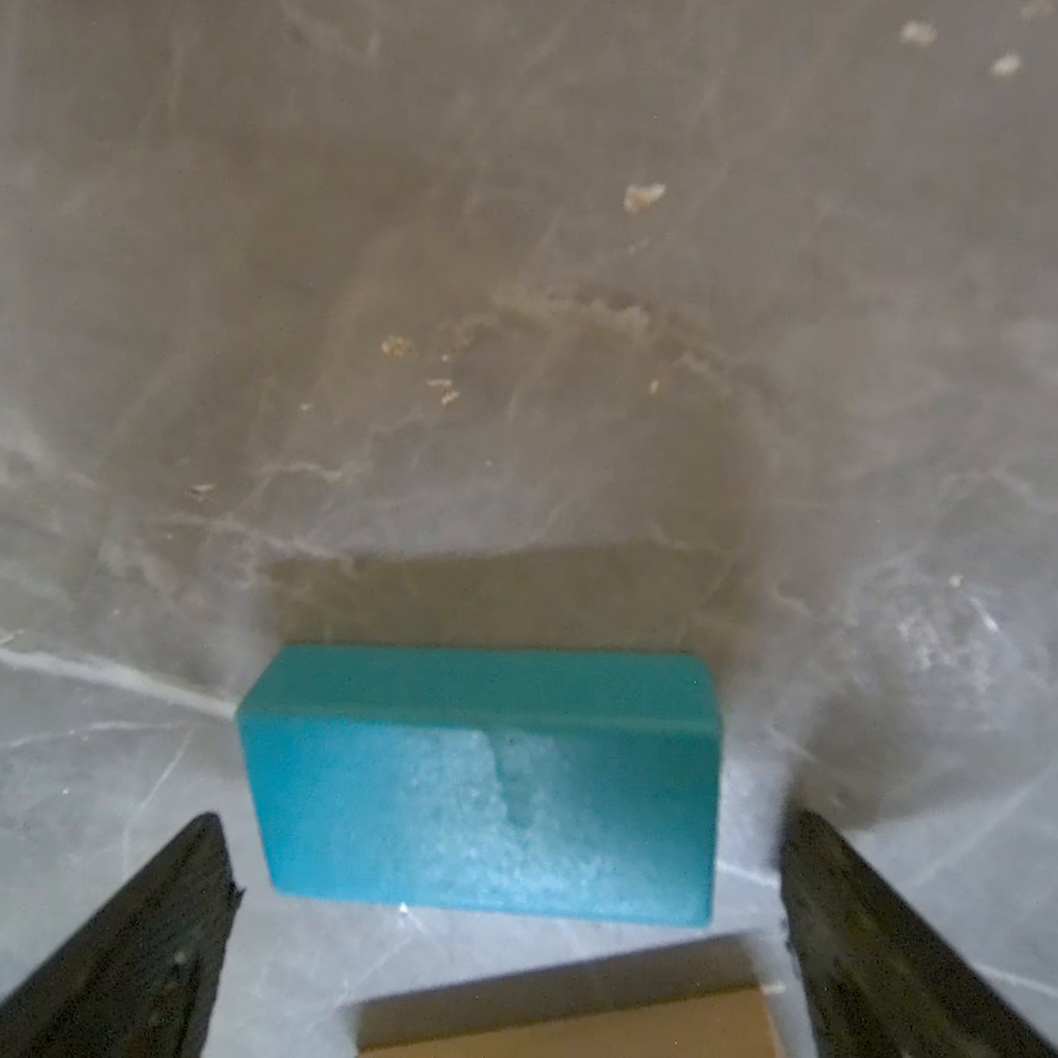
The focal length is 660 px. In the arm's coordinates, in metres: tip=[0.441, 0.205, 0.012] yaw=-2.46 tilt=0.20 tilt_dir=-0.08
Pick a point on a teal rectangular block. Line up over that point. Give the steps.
Teal rectangular block: at (454, 779)
Spot straight below the gripper: (480, 847)
Gap right in the picture ≈ -0.002 m
Gap up in the picture ≈ 0.021 m
Picture right, in the arm's axes = (cos(yaw), sin(yaw)) = (cos(-2.46), sin(-2.46)) = (-0.777, -0.630)
Picture up, in the arm's axes = (-sin(yaw), cos(yaw)) = (0.630, -0.777)
Move = gap right · picture right + gap up · picture up = -0.002 · (-0.777, -0.630) + 0.021 · (0.630, -0.777) = (0.015, -0.015) m
Target = tip + move = (0.441, 0.205) + (0.015, -0.015) = (0.456, 0.190) m
Distance to move = √(0.015² + (-0.015)²) = 0.021 m
Already lined up (within 0.02 m)? 0.021 ≥ 0.02, so no
